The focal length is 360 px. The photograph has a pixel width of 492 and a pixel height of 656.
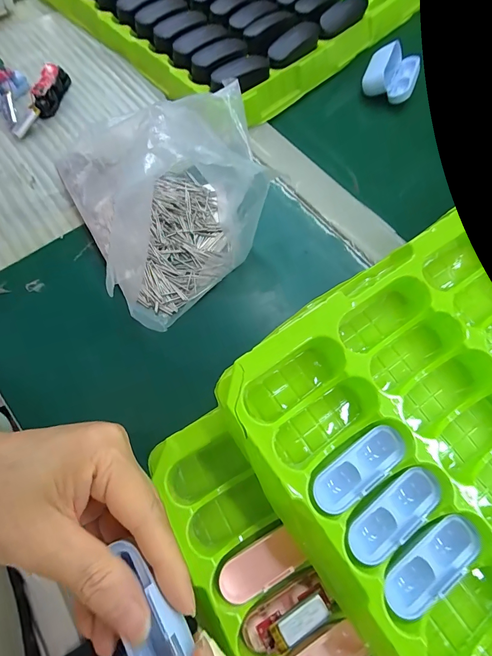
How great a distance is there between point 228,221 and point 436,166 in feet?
0.780

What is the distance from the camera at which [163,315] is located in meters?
0.289

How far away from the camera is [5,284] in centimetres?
29.9

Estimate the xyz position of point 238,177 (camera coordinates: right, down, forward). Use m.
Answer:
(-0.006, -0.125, 0.297)

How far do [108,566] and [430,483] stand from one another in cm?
17.9

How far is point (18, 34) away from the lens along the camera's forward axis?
0.411m

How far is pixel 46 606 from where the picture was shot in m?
0.245

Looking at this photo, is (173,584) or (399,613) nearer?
(173,584)

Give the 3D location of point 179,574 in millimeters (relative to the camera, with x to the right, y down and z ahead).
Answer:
(-29, 107, 155)

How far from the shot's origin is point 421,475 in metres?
0.214

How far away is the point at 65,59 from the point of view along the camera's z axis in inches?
15.68

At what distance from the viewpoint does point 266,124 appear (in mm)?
368

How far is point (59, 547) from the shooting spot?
0.477 ft

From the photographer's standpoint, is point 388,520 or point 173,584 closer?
point 173,584

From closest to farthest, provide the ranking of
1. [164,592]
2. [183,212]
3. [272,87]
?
[164,592]
[183,212]
[272,87]

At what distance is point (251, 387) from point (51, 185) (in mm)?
271

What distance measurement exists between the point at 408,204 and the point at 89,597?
393 mm

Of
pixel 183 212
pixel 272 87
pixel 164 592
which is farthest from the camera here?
pixel 272 87

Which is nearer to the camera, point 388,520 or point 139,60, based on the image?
point 388,520

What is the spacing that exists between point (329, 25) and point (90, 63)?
0.264 metres

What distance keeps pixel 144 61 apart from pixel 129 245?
0.232 m

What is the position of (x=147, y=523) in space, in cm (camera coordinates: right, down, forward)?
(-4.3, 8.5, 15.6)

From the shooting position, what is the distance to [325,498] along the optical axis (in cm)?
20.6
